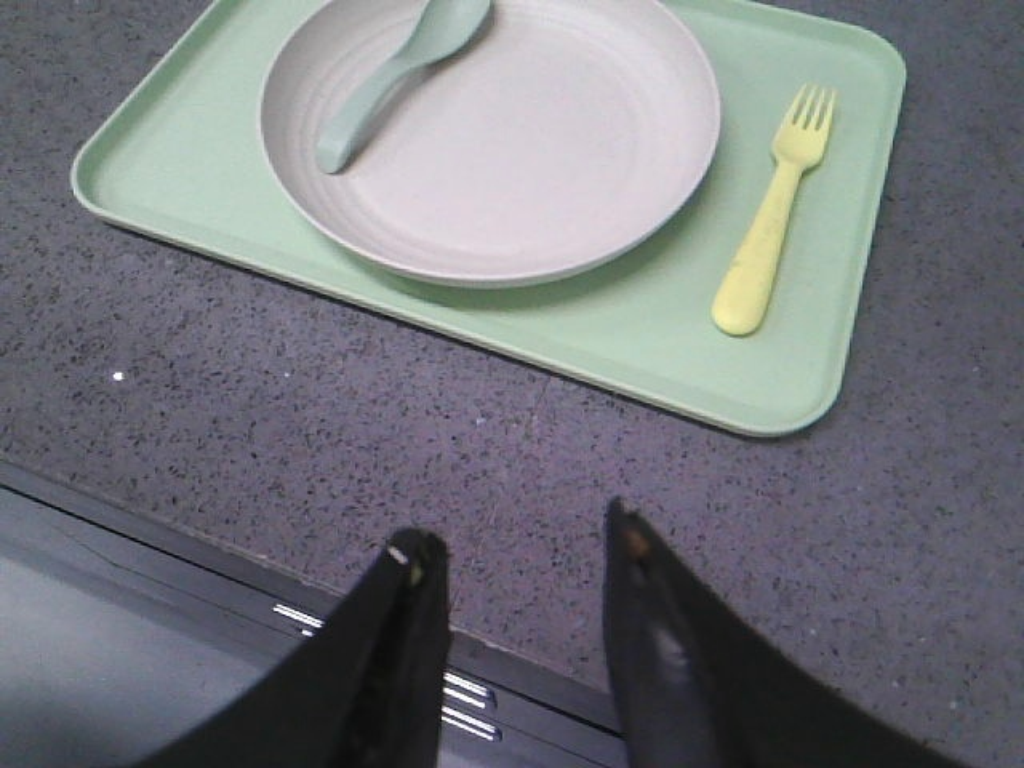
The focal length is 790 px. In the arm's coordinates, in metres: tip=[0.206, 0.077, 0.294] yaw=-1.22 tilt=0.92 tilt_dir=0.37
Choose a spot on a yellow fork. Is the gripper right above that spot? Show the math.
Yellow fork: at (797, 148)
Where the gripper would land: (541, 743)
Gap right in the picture ≈ 0.140 m
Gap up in the picture ≈ 0.271 m
Picture right, in the arm's axes = (cos(yaw), sin(yaw)) = (cos(-1.22), sin(-1.22)) = (0.344, -0.939)
Picture up, in the arm's axes = (-sin(yaw), cos(yaw)) = (0.939, 0.344)
Move = gap right × picture right + gap up × picture up = 0.140 × (0.344, -0.939) + 0.271 × (0.939, 0.344) = (0.303, -0.038) m
New position = tip + move = (0.206, 0.077) + (0.303, -0.038) = (0.509, 0.039) m
Distance to move = √(0.303² + (-0.038)²) = 0.305 m
Lined up (within 0.02 m)? 0.305 ≥ 0.02, so no
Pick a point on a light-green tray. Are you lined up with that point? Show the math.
Light-green tray: at (172, 168)
Where the gripper would land: (541, 743)
Gap right in the picture ≈ -0.179 m
Gap up in the picture ≈ 0.268 m
Picture right, in the arm's axes = (cos(yaw), sin(yaw)) = (cos(-1.22), sin(-1.22)) = (0.344, -0.939)
Picture up, in the arm's axes = (-sin(yaw), cos(yaw)) = (0.939, 0.344)
Move = gap right × picture right + gap up × picture up = -0.179 × (0.344, -0.939) + 0.268 × (0.939, 0.344) = (0.190, 0.260) m
New position = tip + move = (0.206, 0.077) + (0.190, 0.260) = (0.396, 0.337) m
Distance to move = √(0.190² + 0.260²) = 0.322 m
Lined up (within 0.02 m)? 0.322 ≥ 0.02, so no
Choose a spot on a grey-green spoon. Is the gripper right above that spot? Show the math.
Grey-green spoon: at (436, 31)
Where the gripper would land: (541, 743)
Gap right in the picture ≈ -0.045 m
Gap up in the picture ≈ 0.352 m
Picture right, in the arm's axes = (cos(yaw), sin(yaw)) = (cos(-1.22), sin(-1.22)) = (0.344, -0.939)
Picture up, in the arm's axes = (-sin(yaw), cos(yaw)) = (0.939, 0.344)
Move = gap right × picture right + gap up × picture up = -0.045 × (0.344, -0.939) + 0.352 × (0.939, 0.344) = (0.315, 0.163) m
New position = tip + move = (0.206, 0.077) + (0.315, 0.163) = (0.521, 0.240) m
Distance to move = √(0.315² + 0.163²) = 0.355 m
Lined up (within 0.02 m)? 0.355 ≥ 0.02, so no
